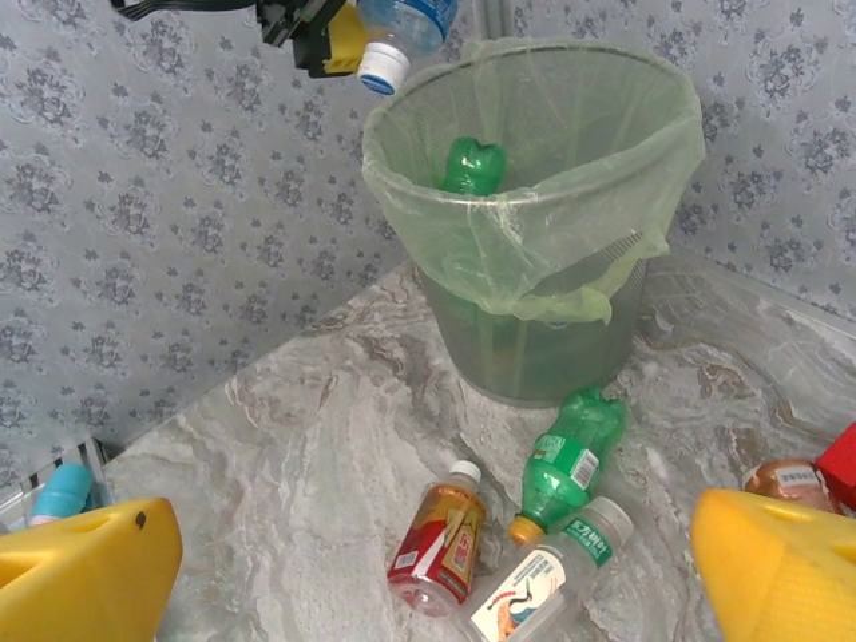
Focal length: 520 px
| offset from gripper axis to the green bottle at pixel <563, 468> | right 114 mm, then down 230 mm |
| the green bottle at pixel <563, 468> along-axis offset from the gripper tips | 278 mm |
